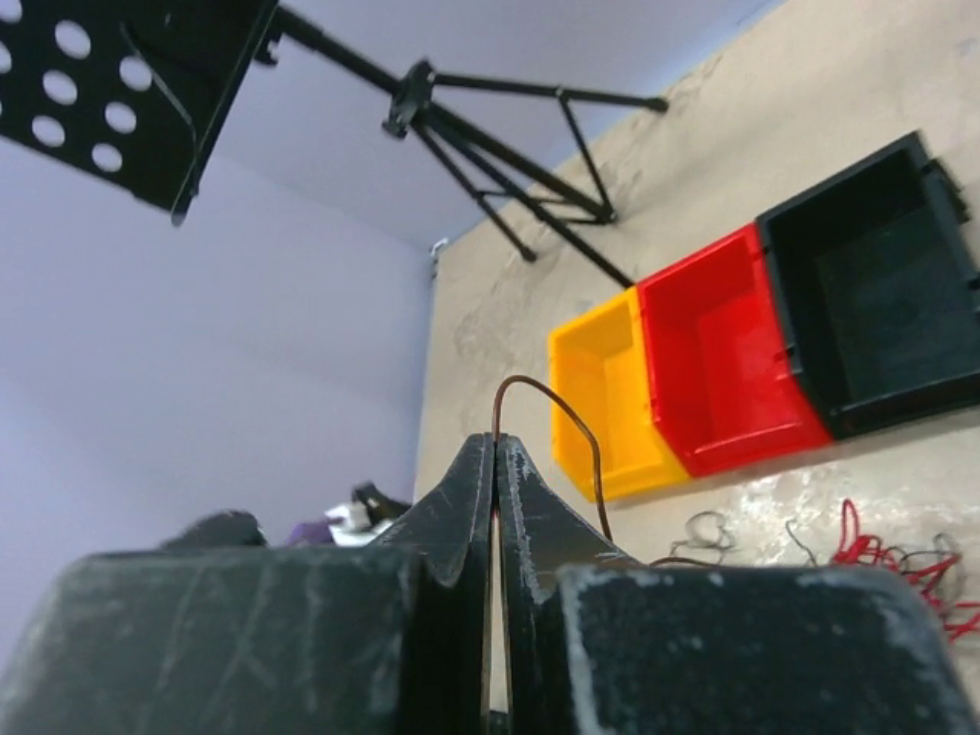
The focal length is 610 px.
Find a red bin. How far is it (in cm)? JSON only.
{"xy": [729, 406], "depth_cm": 53.9}
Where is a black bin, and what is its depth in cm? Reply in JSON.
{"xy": [873, 271], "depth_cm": 46.8}
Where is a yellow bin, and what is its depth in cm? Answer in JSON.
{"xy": [597, 356], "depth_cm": 66.8}
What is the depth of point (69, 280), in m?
0.765
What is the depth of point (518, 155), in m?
0.623
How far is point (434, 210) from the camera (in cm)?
103.5
